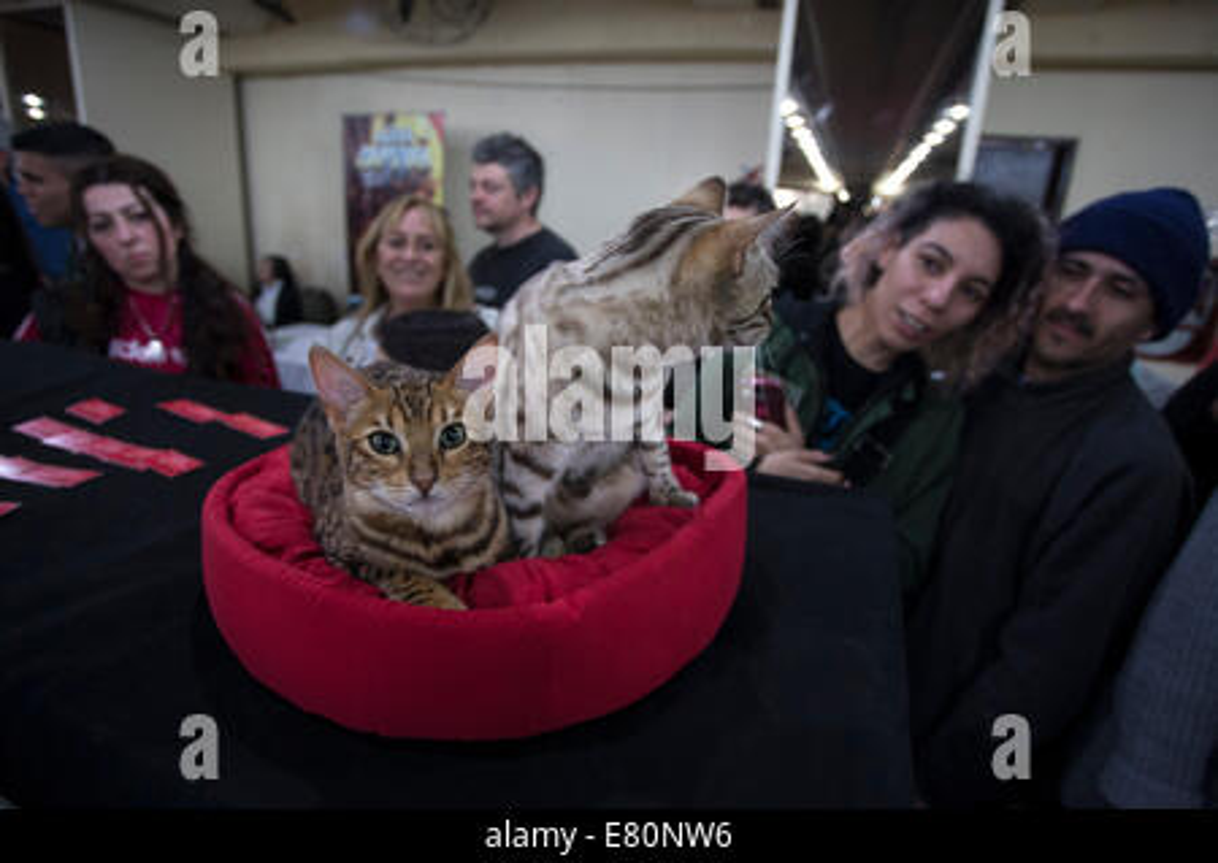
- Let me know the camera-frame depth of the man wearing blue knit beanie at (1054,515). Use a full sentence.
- Looking through the camera, the man wearing blue knit beanie at (1054,515) is about 36.4 in away.
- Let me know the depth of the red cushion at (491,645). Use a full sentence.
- Looking through the camera, the red cushion at (491,645) is about 20.0 in away.
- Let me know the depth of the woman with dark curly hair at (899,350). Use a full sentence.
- Looking through the camera, the woman with dark curly hair at (899,350) is about 40.9 in away.
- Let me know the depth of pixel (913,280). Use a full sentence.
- Looking through the camera, pixel (913,280) is about 37.9 in away.
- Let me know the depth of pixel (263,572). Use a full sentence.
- Looking through the camera, pixel (263,572) is about 21.1 in away.
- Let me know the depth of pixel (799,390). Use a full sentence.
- Looking through the camera, pixel (799,390) is about 39.7 in away.
